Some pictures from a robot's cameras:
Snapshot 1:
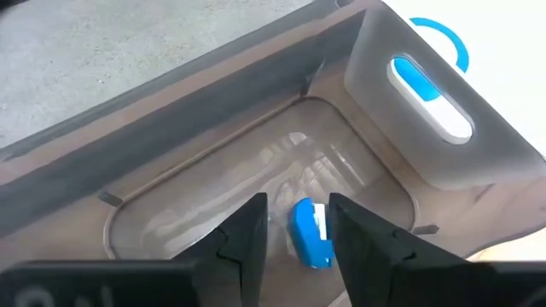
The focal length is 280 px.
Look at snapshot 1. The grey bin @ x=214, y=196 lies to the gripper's left.
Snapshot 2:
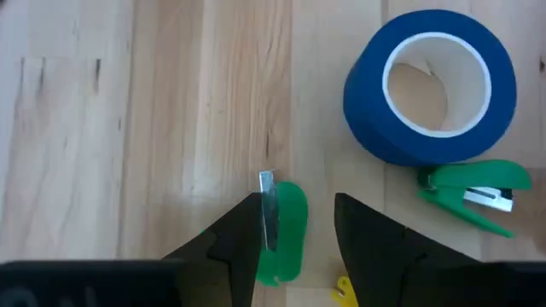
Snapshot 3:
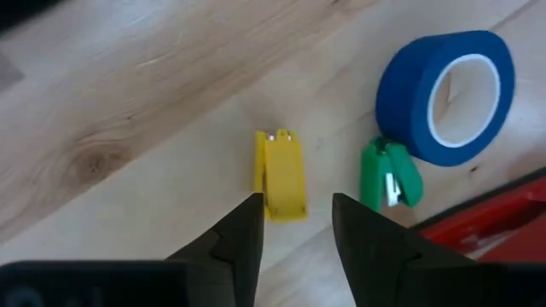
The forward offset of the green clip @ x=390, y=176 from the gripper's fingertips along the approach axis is 0.031 m.
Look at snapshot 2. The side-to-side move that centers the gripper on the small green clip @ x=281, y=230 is 0.007 m left.
